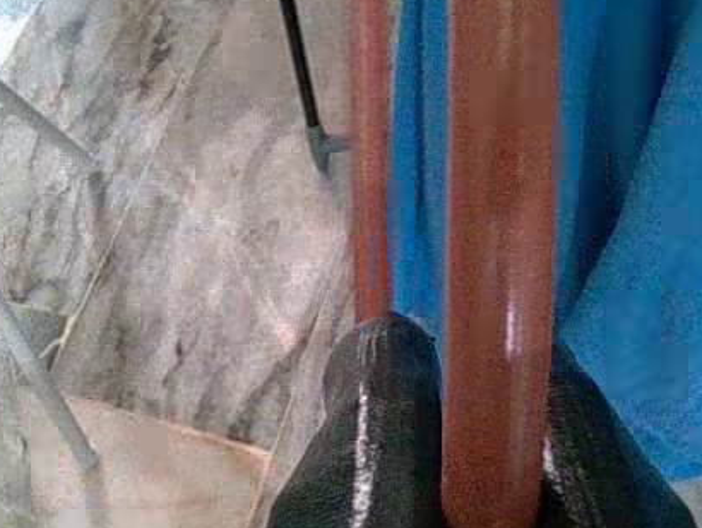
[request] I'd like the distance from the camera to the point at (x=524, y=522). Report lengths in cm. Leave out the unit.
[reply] 5.9
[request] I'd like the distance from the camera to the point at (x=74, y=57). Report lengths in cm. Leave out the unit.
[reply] 108.5
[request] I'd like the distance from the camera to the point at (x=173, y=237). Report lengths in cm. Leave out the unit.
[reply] 93.2
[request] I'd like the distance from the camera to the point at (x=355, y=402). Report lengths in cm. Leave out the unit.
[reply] 6.9
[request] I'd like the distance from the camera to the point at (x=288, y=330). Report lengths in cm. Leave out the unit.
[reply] 85.7
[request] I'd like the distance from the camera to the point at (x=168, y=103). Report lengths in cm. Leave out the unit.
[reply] 102.8
